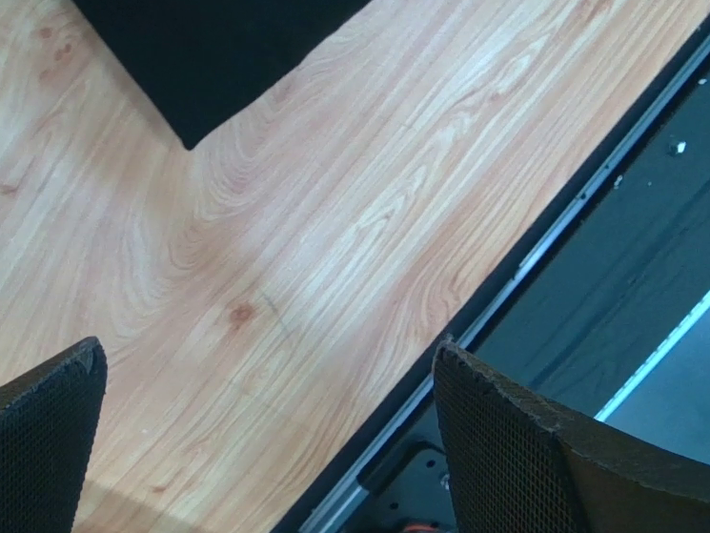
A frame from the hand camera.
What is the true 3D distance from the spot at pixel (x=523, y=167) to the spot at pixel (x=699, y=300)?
It's about 17.5 centimetres.
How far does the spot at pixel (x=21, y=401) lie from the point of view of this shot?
Roughly 9.6 centimetres from the viewpoint.
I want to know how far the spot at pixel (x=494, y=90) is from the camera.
Depth: 35.4 centimetres.
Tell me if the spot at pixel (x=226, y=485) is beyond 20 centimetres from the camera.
Yes.
